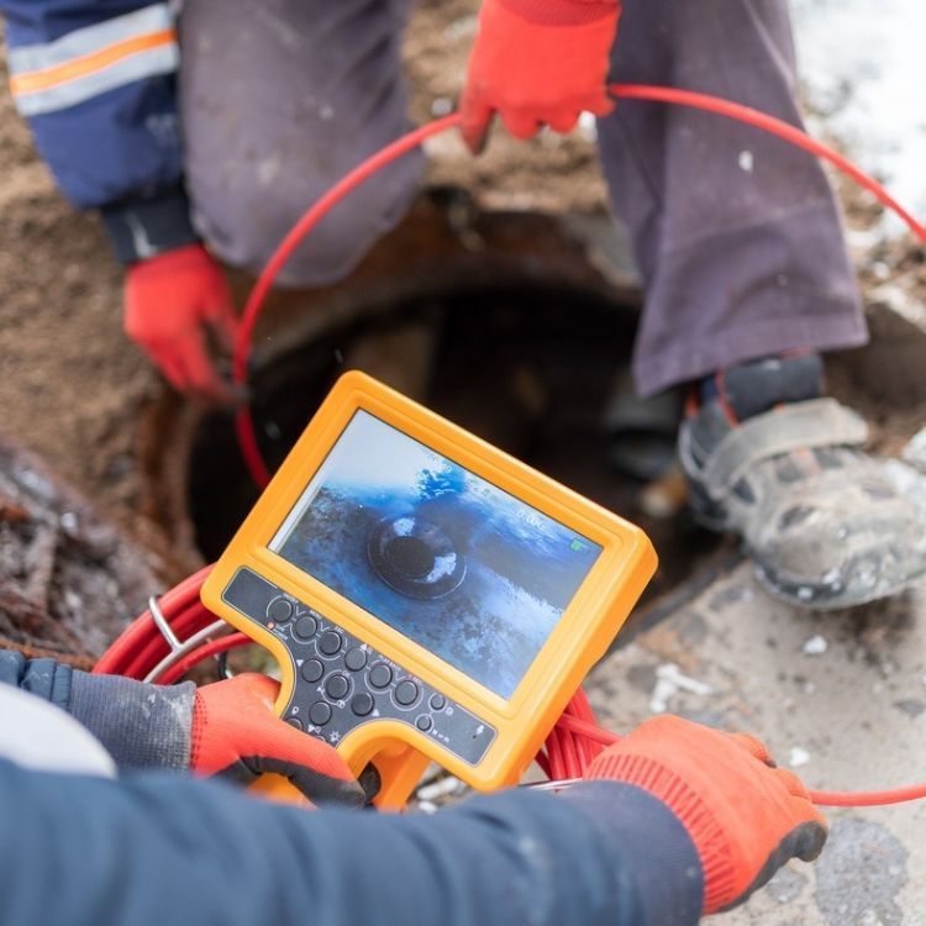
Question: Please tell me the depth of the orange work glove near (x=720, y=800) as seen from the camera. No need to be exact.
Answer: It's roughly 85 centimetres from the lens.

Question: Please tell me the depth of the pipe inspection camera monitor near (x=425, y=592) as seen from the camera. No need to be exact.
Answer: It's roughly 95 centimetres from the lens.

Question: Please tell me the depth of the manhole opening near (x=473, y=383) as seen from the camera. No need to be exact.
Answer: It's roughly 179 centimetres from the lens.

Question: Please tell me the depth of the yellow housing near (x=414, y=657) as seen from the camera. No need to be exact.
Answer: It's roughly 93 centimetres from the lens.

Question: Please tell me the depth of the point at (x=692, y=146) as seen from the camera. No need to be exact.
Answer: It's roughly 113 centimetres from the lens.

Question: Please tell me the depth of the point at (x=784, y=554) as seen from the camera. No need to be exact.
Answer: It's roughly 111 centimetres from the lens.

